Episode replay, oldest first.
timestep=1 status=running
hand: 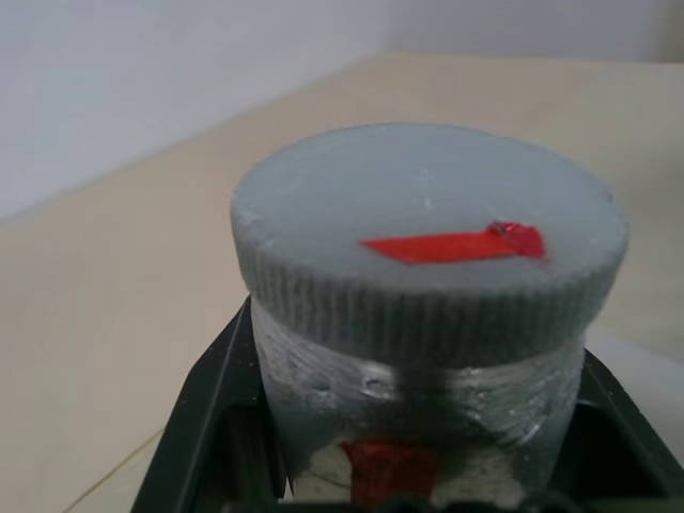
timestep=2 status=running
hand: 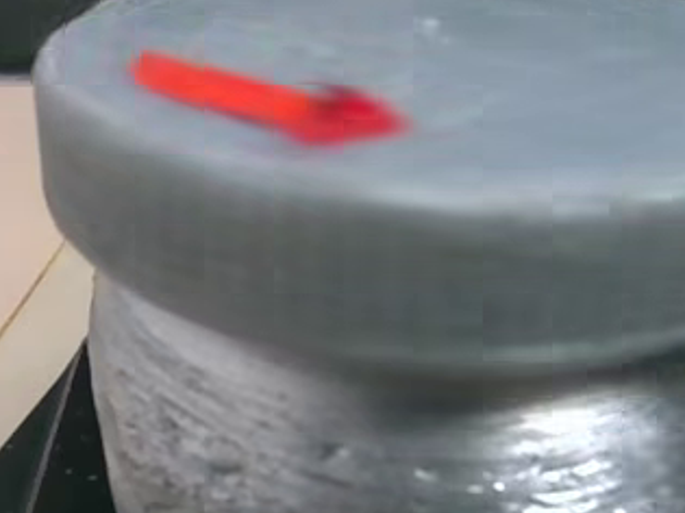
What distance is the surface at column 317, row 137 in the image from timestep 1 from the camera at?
67 mm
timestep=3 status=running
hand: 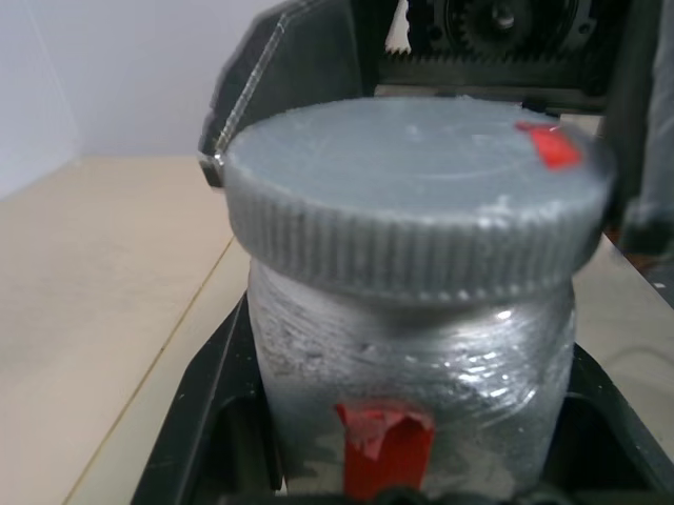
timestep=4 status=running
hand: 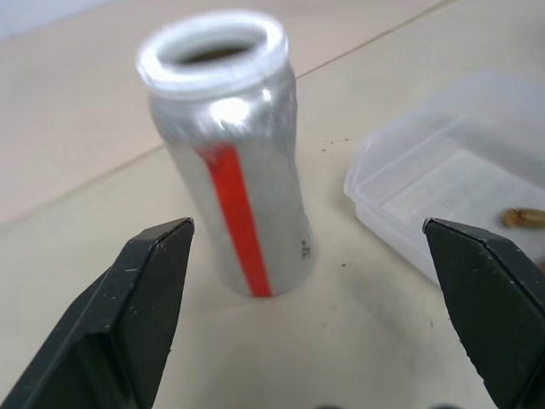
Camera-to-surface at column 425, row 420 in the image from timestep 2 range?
53 mm
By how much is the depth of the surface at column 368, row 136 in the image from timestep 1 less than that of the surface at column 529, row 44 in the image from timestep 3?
23 mm
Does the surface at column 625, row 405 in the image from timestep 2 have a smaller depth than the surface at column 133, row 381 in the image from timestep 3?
yes
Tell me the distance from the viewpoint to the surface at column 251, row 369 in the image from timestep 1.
64 mm
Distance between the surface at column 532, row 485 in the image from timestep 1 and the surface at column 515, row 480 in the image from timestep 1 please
4 mm
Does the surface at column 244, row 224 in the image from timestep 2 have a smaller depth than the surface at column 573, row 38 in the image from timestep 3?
yes
